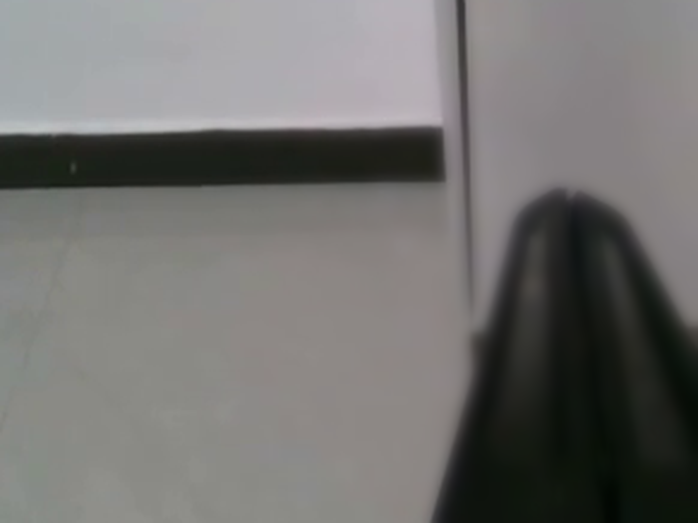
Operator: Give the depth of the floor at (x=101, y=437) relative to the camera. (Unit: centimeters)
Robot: 70.1
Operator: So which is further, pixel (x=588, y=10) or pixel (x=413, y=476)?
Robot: pixel (x=413, y=476)
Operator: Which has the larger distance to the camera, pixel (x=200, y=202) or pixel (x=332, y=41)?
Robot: pixel (x=200, y=202)
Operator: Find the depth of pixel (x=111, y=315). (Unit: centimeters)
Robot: 76.8
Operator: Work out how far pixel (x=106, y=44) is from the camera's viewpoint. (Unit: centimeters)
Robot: 73.4
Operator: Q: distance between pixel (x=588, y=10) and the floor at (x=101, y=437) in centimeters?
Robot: 54.4
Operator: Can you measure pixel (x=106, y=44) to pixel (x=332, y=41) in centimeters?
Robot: 19.7
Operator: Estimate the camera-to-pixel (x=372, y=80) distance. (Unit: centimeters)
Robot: 73.0
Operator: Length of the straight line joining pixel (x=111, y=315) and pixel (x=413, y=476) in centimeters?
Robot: 32.1
